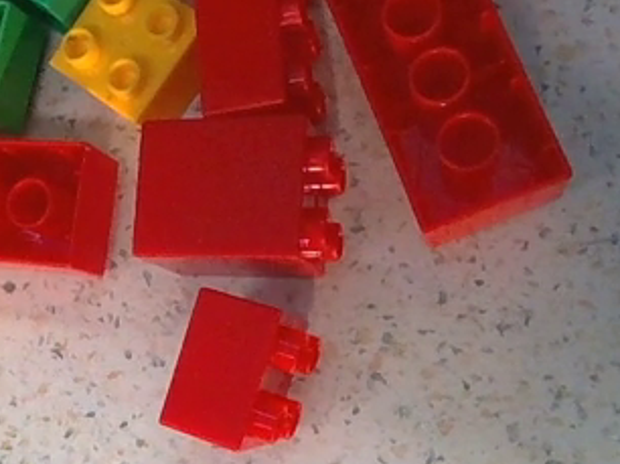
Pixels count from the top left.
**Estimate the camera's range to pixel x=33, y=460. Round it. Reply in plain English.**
Somewhere near 0.20 m.

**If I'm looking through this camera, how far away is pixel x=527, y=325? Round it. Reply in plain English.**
That's 0.19 m.

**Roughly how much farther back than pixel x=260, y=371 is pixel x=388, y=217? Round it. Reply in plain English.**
Estimated 0.03 m.

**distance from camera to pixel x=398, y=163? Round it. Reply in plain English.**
Depth: 0.18 m.

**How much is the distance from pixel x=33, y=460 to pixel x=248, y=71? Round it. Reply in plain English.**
Best guess: 0.12 m.

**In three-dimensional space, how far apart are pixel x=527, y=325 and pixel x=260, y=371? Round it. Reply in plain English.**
0.06 m or so.

